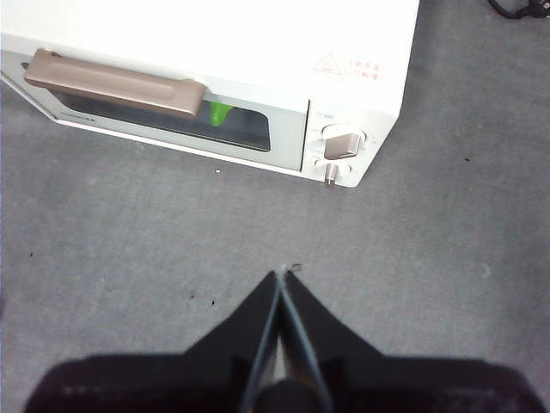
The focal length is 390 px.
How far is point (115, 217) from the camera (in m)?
0.452
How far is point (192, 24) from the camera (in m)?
0.282
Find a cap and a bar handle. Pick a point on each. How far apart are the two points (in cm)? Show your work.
Cap: pixel (220, 114), depth ≈ 35.6 cm
Bar handle: pixel (116, 83), depth ≈ 28.6 cm
Gap across the image ≈ 6.5 cm
Depth gap = 35.6 - 28.6 = 7.0 cm
Total distance = sqrt(gap across the image^2 + depth gap^2) = sqrt(6.5^2 + 7.0^2) = 9.6 cm
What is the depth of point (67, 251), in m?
0.442
